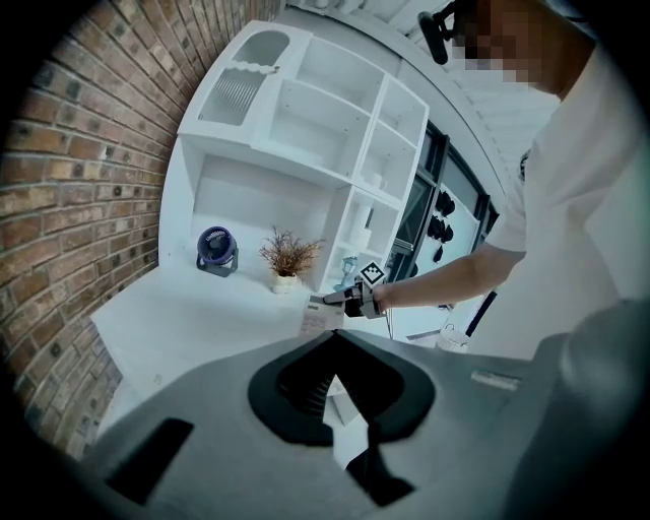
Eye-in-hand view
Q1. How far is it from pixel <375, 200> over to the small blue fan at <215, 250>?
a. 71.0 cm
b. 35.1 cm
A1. a

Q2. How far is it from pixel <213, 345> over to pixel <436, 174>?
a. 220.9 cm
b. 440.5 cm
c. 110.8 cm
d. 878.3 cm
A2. a

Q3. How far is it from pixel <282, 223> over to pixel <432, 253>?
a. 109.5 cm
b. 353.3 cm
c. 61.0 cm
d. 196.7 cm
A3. d

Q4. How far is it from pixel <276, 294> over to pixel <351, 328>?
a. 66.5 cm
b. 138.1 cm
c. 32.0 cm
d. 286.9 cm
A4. c

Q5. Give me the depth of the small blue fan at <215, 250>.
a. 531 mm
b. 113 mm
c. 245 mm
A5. a

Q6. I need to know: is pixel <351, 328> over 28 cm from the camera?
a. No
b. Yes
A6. b

